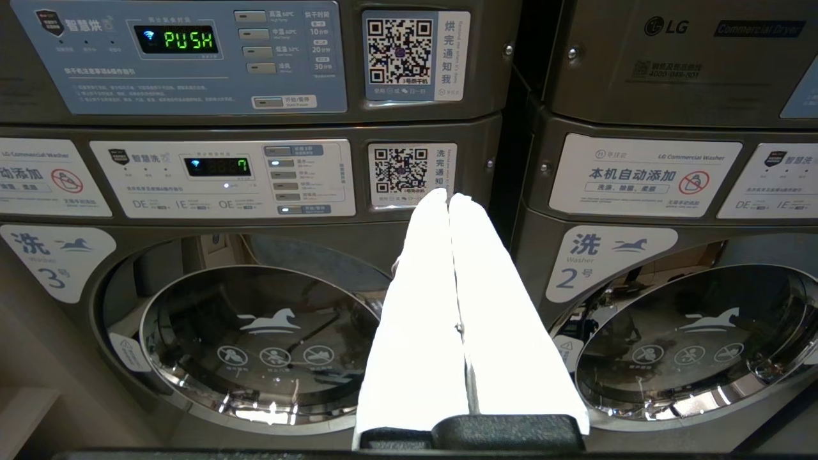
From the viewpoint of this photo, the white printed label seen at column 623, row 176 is 49.3cm away.
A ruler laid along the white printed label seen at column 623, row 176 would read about 19.2cm.
